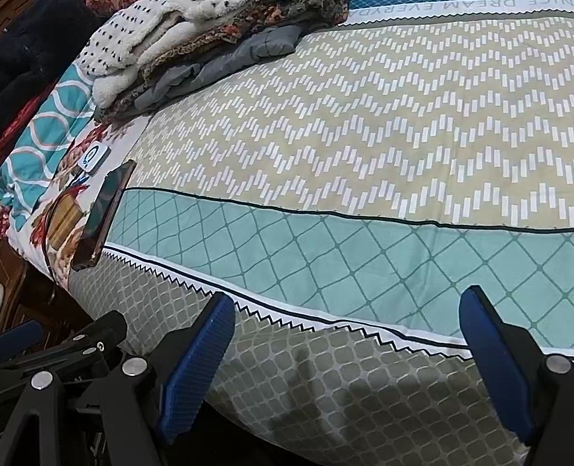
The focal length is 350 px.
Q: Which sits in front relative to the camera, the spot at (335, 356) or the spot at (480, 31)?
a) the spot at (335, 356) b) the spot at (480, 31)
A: a
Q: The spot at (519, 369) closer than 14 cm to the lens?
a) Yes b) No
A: a
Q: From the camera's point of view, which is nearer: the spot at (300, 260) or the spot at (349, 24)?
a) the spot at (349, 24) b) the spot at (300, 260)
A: b
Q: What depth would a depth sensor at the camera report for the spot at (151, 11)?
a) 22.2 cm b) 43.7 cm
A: b
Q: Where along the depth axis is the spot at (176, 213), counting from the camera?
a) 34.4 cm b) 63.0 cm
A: a
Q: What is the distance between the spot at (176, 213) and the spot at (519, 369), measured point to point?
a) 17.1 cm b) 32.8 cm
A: b
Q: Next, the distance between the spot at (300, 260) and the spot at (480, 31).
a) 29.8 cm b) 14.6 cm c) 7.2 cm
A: a
